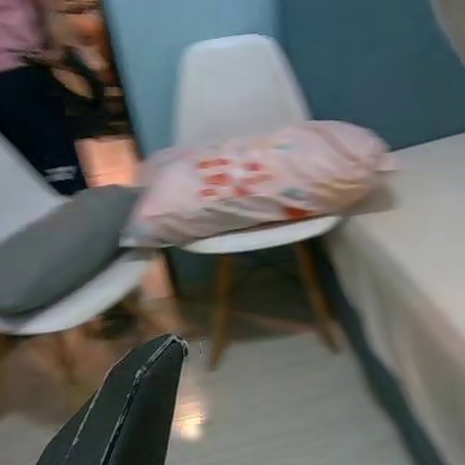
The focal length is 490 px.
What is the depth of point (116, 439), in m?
0.072
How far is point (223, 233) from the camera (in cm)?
114.7
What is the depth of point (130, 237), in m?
1.120
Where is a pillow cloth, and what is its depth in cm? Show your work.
Location: (308, 169)
Endpoints: (140, 203), (387, 153)
Size in the image = √((387 − 140)² + (203 − 153)²) = 252 px
Physical size ≈ 56.2 cm
Depth = focal length × physical size / size in the image = 490 × 56.2 / 252 = 109.3 cm
